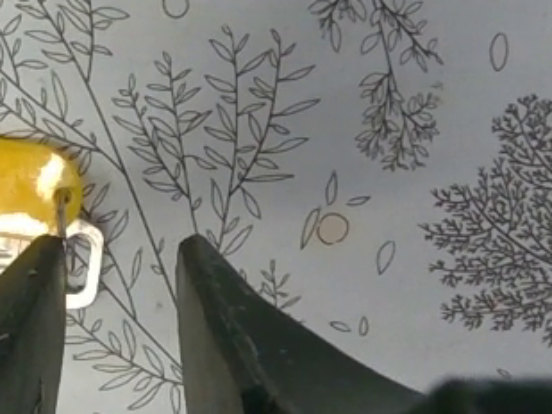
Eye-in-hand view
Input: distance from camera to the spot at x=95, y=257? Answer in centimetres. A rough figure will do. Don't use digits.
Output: Eighteen centimetres.
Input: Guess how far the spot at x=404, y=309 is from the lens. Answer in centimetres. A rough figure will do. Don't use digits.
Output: Nineteen centimetres.
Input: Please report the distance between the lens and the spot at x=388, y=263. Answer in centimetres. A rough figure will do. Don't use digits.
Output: Nineteen centimetres.
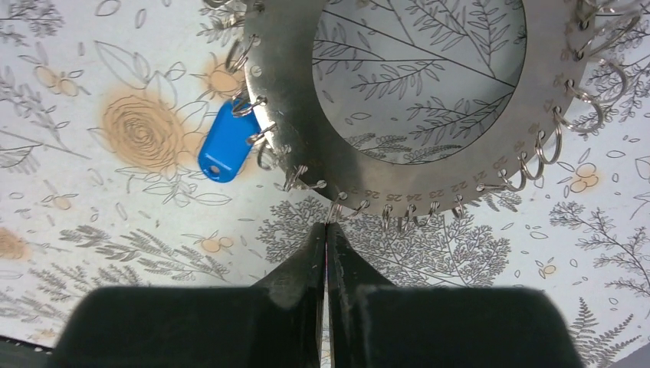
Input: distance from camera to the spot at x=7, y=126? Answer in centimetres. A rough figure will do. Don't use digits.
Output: Seventeen centimetres.
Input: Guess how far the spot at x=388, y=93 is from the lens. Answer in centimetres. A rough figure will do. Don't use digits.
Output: Fifteen centimetres.
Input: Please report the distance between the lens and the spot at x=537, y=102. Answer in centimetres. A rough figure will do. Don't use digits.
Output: Fifteen centimetres.
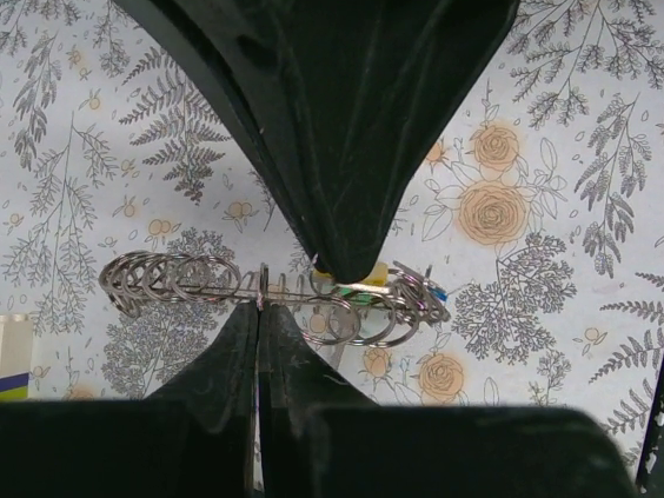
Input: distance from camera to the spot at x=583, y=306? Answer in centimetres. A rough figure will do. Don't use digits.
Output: Thirty-two centimetres.
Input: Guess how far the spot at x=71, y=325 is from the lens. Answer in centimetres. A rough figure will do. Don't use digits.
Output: Thirty-five centimetres.
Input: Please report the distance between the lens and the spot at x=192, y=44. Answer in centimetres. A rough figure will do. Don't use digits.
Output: Nine centimetres.
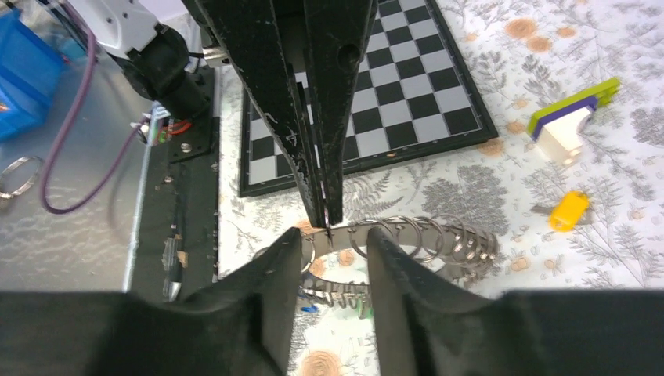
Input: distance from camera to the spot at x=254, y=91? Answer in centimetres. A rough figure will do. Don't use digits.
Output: Twelve centimetres.
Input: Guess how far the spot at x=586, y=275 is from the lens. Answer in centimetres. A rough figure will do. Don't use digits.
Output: Thirty-one centimetres.
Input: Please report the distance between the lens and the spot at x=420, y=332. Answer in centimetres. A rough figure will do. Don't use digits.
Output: Seven centimetres.
